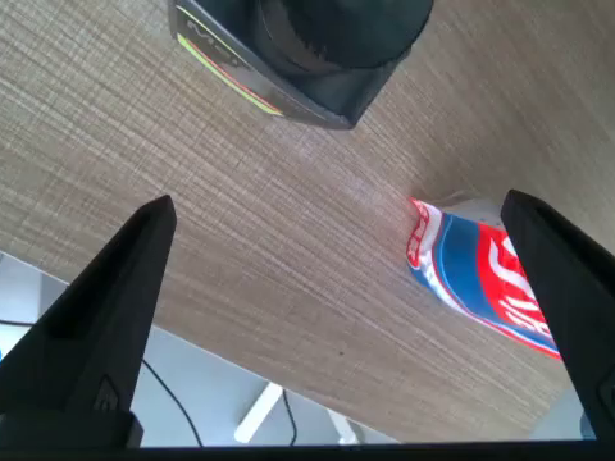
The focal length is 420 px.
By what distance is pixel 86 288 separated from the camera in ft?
0.269

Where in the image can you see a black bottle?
(304, 51)

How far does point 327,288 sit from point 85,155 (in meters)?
0.149

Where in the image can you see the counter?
[86,141]

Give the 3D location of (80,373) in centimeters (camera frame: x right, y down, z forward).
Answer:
(-3.7, 2.3, 6.7)

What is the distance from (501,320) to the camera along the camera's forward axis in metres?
0.191

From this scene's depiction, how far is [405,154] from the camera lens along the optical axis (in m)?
0.243

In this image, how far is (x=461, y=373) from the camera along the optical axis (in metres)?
0.322

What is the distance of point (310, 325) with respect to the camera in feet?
0.858

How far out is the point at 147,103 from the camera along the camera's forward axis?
0.192 m

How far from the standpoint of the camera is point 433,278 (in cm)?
23.1

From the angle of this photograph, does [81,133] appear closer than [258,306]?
Yes

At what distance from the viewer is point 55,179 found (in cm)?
18.9

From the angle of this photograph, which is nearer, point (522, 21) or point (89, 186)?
point (89, 186)

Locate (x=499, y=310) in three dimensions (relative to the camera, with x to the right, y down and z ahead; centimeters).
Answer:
(8.5, 3.5, 18.5)

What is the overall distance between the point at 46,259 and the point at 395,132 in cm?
19.3

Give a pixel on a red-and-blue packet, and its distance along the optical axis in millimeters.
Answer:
[477,277], 188 millimeters

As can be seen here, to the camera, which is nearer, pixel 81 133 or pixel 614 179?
pixel 81 133

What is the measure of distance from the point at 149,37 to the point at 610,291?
7.59 inches

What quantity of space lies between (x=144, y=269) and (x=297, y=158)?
13.8 centimetres
